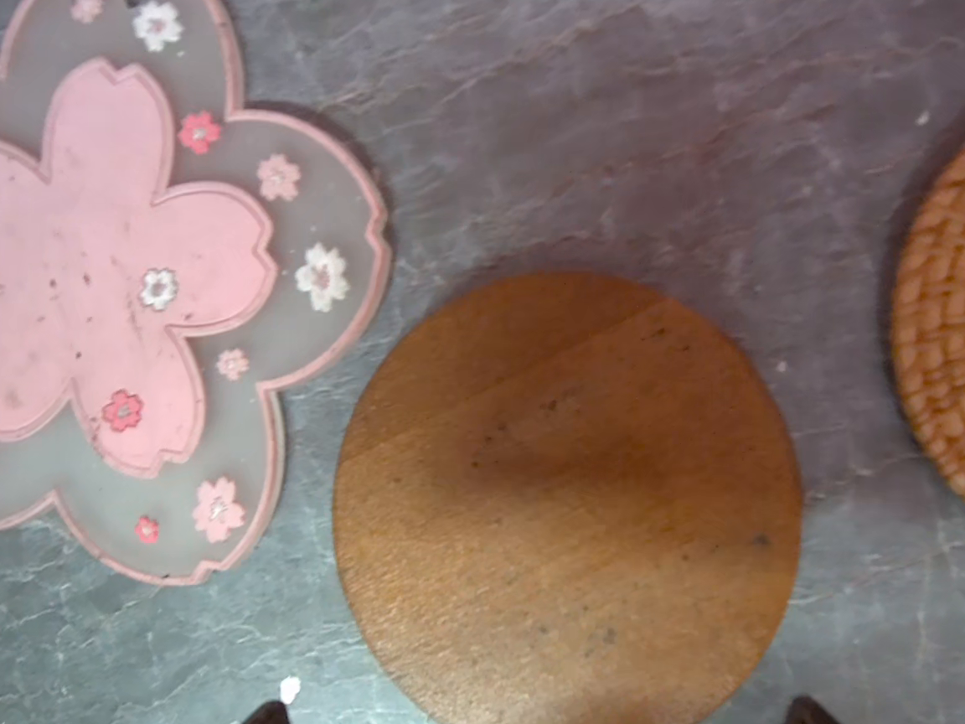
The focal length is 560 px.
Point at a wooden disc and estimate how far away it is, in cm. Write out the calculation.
Pixel: (565, 519)
Edges: (334, 503), (801, 530)
Span in pixels = √((801 − 334)² + (530 − 503)²) = 468 px
Real span ≈ 10.9 cm
Distance = focal length × real span / span in pixels = 560 × 10.9 / 468 = 13.0 cm
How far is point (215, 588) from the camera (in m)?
0.153
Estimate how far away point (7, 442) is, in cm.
15.5
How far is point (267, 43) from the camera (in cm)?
14.5
